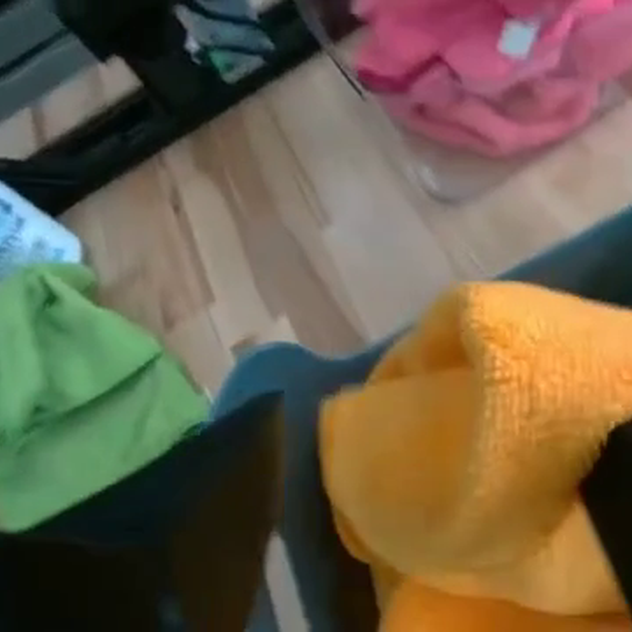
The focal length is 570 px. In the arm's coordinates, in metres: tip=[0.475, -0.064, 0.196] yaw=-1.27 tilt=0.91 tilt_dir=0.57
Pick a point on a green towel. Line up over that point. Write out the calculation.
Green towel: at (55, 401)
Where the gripper would land: (540, 546)
Error right in the picture ≈ -0.289 m
Error up in the picture ≈ 0.094 m
Picture right, in the arm's axes = (cos(yaw), sin(yaw)) = (cos(-1.27), sin(-1.27)) = (0.296, -0.955)
Picture up, in the arm's axes = (-sin(yaw), cos(yaw)) = (0.955, 0.296)
Move = error right × picture right + error up × picture up = -0.289 × (0.296, -0.955) + 0.094 × (0.955, 0.296) = (0.004, 0.304) m
Target = tip + move = (0.475, -0.064) + (0.004, 0.304) = (0.479, 0.240) m
Length of the move = √(0.004² + 0.304²) = 0.304 m
Lined up already (within 0.02 m)? 0.304 ≥ 0.02, so no
